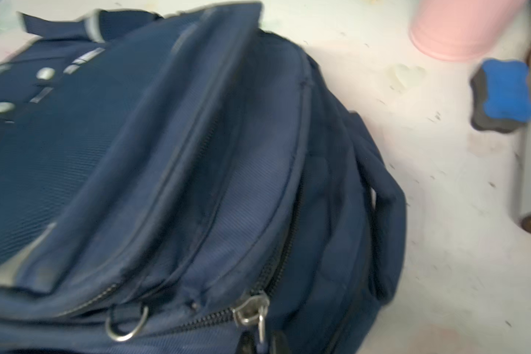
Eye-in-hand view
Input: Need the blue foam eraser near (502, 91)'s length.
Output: 6.7 cm
